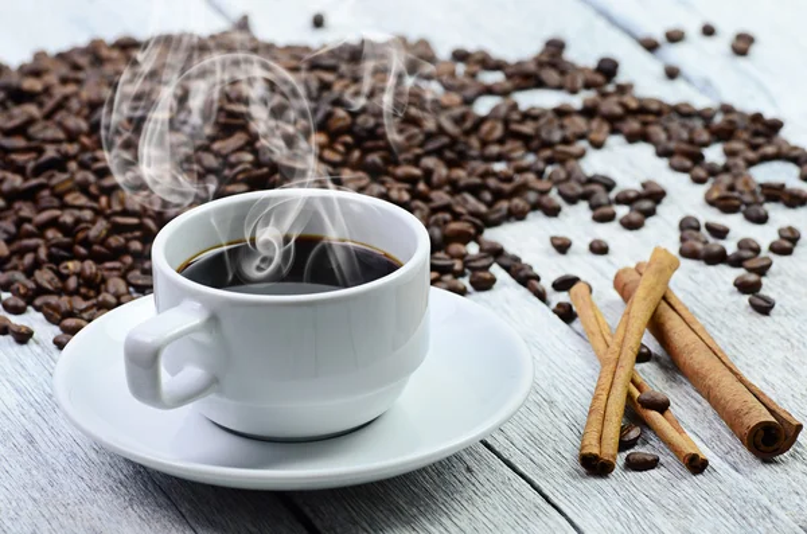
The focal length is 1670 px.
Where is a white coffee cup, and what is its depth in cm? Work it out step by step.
Position in the image: (284, 331)
Endpoints: (125, 358), (427, 296)
Apparent span = √((427 − 125)² + (358 − 296)²) = 308 px
Actual span ≈ 9.0 cm
Distance = focal length × actual span / apparent span = 1670 × 9.0 / 308 = 48.8 cm
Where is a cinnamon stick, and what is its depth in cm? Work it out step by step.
Position in the image: (623, 369)
Endpoints: (588, 468), (661, 248)
Apparent span = √((661 − 588)² + (468 − 248)²) = 232 px
Actual span ≈ 7.7 cm
Distance = focal length × actual span / apparent span = 1670 × 7.7 / 232 = 55.4 cm
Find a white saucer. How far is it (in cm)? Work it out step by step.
Position in the image: (365, 455)
Endpoints: (70, 418), (526, 394)
Apparent span = √((526 − 70)² + (418 − 394)²) = 457 px
Actual span ≈ 13.8 cm
Distance = focal length × actual span / apparent span = 1670 × 13.8 / 457 = 50.4 cm
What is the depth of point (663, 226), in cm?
71.7
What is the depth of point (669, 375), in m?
0.584
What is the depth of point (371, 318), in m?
0.487
